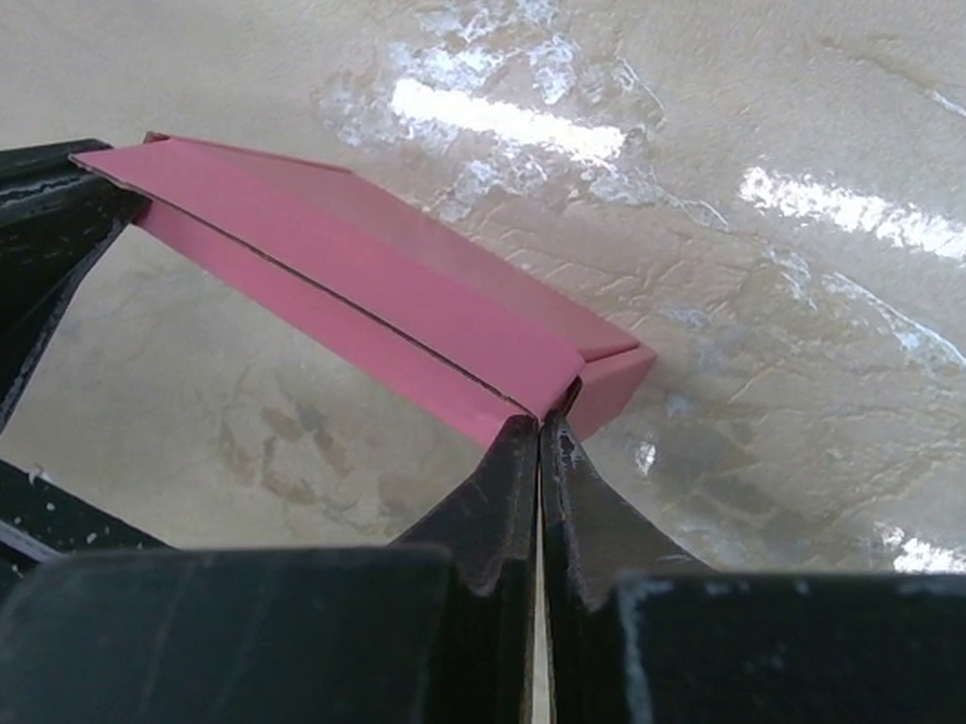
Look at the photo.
the pink paper box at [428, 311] ahead of fingertips along the approach axis = 1in
end effector lateral offset to the pink paper box = 1in to the left
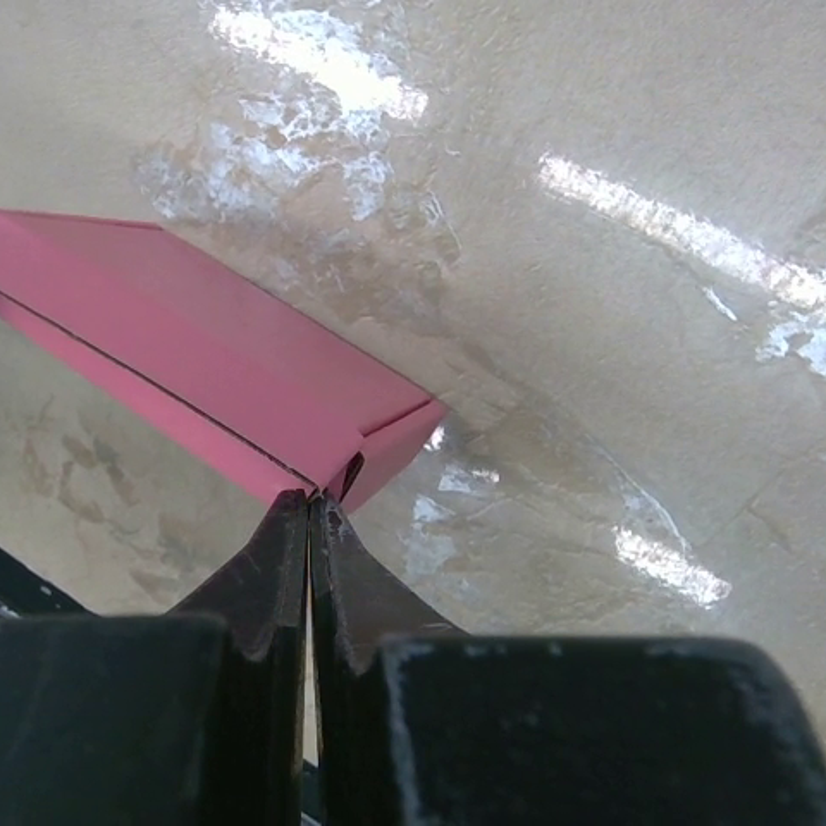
the pink paper box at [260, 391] ahead of fingertips along the approach axis = 1in
